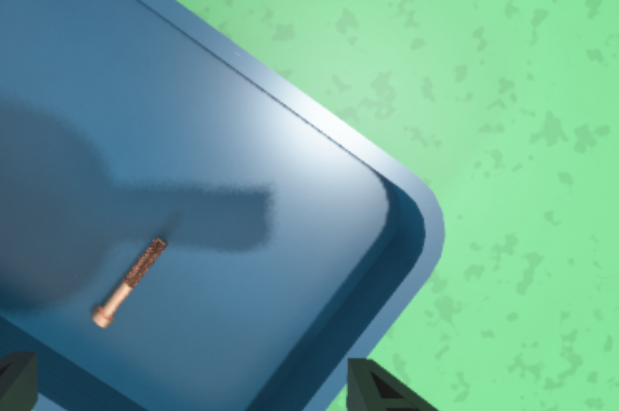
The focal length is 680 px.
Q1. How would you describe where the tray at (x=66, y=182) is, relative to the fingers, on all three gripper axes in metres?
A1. left: 0.050; up: 0.025; forward: 0.090

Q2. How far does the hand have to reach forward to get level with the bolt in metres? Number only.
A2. 0.086

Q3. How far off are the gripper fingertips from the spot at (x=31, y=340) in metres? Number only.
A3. 0.112

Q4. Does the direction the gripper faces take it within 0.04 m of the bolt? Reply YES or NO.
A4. YES

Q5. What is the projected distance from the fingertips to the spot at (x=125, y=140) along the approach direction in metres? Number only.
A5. 0.091

